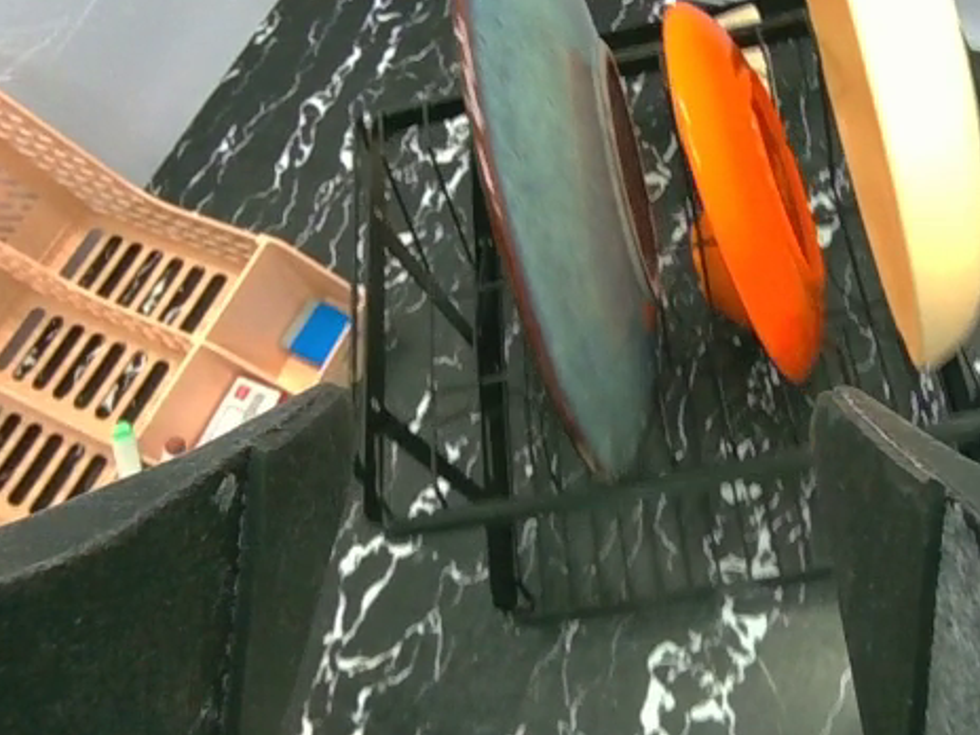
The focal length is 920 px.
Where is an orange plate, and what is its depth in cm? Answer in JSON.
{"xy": [765, 290], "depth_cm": 30.8}
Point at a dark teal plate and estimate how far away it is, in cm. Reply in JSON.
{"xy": [560, 167], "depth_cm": 25.3}
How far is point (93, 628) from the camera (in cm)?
7.6
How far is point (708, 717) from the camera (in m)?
0.518
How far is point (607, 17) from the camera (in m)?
0.788
